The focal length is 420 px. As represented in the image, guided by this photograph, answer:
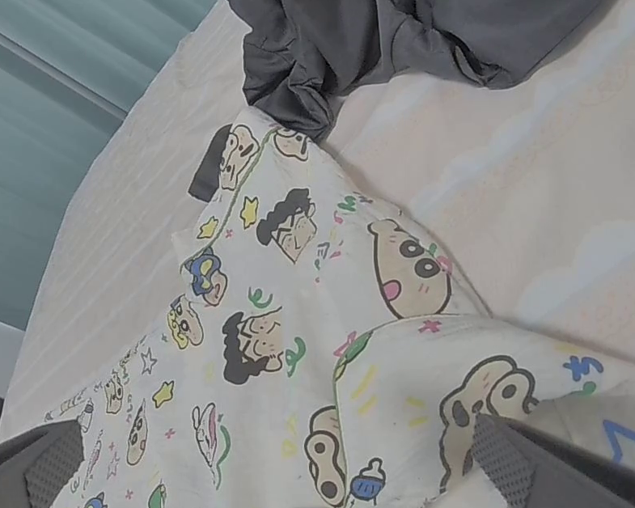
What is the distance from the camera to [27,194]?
156.7cm

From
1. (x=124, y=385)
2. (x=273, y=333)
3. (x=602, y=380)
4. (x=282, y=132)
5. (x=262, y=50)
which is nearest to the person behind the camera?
(x=602, y=380)

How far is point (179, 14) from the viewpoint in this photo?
121.8cm

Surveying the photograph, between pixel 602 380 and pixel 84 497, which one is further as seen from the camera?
pixel 84 497

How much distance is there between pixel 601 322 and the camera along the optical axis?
5.14 inches

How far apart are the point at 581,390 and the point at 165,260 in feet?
1.295

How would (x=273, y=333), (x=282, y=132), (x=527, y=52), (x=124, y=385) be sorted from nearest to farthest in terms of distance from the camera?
(x=527, y=52)
(x=273, y=333)
(x=282, y=132)
(x=124, y=385)

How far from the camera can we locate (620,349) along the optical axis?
123mm

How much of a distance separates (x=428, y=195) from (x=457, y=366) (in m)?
0.095

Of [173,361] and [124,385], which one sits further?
[124,385]

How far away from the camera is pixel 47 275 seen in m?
1.048

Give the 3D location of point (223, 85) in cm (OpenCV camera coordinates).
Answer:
(-12.7, -23.3, 54.1)

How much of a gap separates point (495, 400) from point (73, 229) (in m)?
1.177

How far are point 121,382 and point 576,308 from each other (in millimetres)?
375

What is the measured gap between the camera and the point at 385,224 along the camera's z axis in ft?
0.631

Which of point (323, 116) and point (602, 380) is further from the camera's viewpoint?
point (323, 116)

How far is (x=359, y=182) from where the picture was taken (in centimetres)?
24.8

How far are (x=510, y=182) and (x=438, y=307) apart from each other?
0.066 m

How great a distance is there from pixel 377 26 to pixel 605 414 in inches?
9.60

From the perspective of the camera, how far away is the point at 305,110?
30.8 cm

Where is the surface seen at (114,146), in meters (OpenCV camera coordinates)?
(-0.590, -0.311, 1.107)

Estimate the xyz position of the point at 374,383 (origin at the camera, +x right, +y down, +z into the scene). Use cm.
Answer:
(2.3, 5.0, 16.1)

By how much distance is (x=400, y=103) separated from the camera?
252mm
